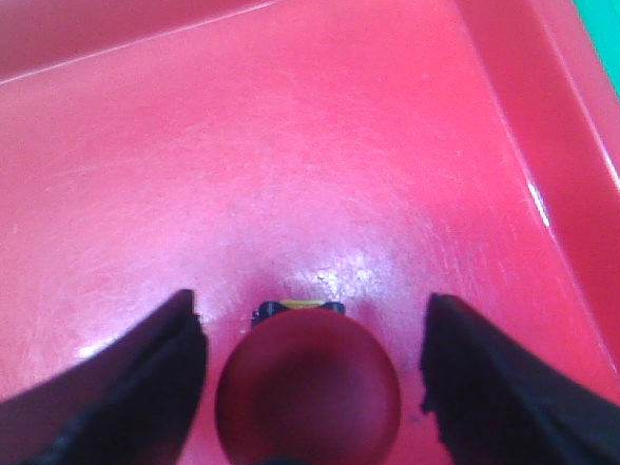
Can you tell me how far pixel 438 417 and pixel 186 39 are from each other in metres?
0.156

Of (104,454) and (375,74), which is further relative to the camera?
(375,74)

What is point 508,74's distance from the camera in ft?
0.620

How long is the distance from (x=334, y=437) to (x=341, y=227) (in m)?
0.094

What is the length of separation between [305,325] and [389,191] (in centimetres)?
9.4

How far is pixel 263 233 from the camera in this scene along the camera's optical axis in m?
0.184

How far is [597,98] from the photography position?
0.560ft

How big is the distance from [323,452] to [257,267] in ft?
0.292

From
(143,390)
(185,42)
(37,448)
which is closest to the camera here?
(37,448)

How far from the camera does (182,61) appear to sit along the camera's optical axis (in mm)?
191

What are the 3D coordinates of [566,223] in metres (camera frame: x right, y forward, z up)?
(0.092, 0.186, 0.003)

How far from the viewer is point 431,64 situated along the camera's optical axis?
0.197 meters

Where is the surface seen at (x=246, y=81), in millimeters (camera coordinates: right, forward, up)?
(-24, 192, 56)

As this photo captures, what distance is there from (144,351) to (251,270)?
95 mm

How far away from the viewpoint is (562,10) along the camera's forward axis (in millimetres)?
174

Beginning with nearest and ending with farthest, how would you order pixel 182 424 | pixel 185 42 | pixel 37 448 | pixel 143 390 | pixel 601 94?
pixel 37 448, pixel 143 390, pixel 182 424, pixel 601 94, pixel 185 42

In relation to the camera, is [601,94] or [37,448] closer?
[37,448]

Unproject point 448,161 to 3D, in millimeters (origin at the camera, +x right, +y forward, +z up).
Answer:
(52, 192, 27)

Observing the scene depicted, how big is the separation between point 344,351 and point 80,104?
14.0cm

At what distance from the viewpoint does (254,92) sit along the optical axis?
191 millimetres

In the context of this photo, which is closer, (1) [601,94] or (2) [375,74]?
(1) [601,94]

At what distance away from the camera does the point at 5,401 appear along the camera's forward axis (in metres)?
0.072

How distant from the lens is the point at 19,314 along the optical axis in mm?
176
